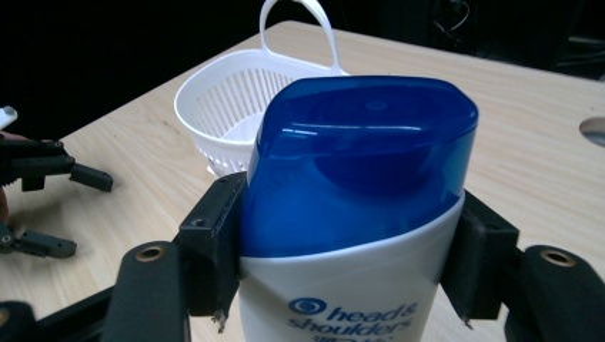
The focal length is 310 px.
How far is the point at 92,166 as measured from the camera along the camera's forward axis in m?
0.396

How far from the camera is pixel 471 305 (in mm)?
74

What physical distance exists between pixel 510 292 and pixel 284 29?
60.7 cm

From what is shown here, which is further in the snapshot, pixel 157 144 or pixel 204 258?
pixel 157 144

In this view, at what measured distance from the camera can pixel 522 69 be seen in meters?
0.371

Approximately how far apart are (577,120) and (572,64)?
1.379 meters

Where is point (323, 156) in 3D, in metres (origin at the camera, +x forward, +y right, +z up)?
(0.063, 0.004, 0.003)

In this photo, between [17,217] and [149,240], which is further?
[17,217]

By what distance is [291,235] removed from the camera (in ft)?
0.226

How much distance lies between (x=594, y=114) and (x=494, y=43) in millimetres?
1491

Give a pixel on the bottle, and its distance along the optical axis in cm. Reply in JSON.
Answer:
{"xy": [357, 214], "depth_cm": 6.5}

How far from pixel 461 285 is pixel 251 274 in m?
0.053

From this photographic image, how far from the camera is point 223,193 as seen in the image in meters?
0.085

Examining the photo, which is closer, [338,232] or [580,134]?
[338,232]

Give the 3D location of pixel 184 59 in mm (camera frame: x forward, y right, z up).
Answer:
(1039, -392, 381)

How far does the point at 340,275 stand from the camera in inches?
2.74

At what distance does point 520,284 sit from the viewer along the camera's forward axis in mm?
64

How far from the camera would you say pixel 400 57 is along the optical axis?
441mm

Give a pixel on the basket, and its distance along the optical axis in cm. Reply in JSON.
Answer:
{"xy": [236, 91], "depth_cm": 31.7}
